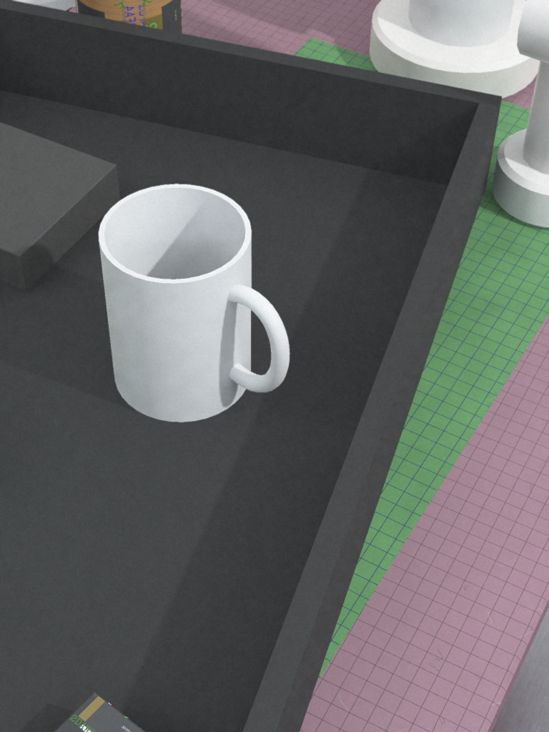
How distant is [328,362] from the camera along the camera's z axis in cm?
75.5

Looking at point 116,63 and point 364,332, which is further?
point 116,63

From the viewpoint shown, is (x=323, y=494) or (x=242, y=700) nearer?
(x=242, y=700)

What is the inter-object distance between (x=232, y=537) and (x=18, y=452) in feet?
0.443

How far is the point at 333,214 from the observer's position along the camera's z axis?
0.851 meters

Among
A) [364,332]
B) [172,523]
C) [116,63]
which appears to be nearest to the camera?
[172,523]

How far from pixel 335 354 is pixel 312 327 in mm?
28

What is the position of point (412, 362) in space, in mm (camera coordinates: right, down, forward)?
(76, -2, 684)

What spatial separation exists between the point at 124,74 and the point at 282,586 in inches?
16.86

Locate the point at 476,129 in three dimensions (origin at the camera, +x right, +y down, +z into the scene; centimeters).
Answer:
(13.0, -15.3, 80.0)

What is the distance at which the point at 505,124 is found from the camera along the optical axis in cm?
93.2

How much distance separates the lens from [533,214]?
840mm

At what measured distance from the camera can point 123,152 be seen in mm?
895

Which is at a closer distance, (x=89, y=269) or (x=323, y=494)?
(x=323, y=494)

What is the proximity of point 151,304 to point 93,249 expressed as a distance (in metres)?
0.183

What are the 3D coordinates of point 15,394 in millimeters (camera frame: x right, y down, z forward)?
(-153, 17, 732)

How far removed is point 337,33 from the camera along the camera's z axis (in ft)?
3.337

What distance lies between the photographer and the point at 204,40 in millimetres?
867

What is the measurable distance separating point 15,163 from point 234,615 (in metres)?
0.366

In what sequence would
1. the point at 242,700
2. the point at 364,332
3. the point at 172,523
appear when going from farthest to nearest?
the point at 364,332 > the point at 172,523 > the point at 242,700

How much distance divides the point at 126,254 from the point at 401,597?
24.7cm

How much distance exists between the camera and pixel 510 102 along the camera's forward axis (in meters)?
0.953

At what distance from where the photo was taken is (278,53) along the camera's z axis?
0.857m
